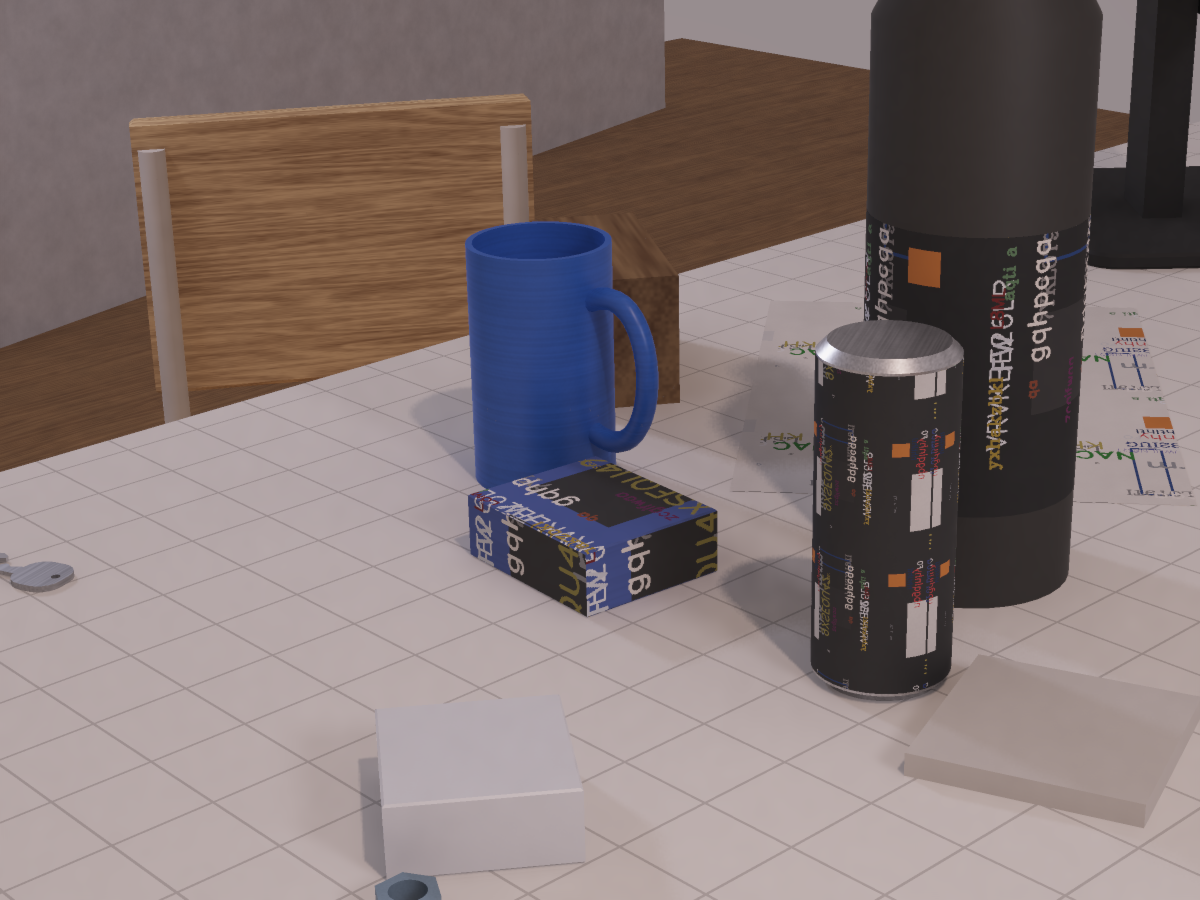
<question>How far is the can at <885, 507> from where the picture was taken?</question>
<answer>77.0 centimeters.</answer>
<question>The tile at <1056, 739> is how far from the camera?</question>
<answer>75.4 centimeters.</answer>
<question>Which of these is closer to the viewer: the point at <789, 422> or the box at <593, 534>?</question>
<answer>The box at <593, 534>.</answer>
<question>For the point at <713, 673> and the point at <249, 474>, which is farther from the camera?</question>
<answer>The point at <249, 474>.</answer>
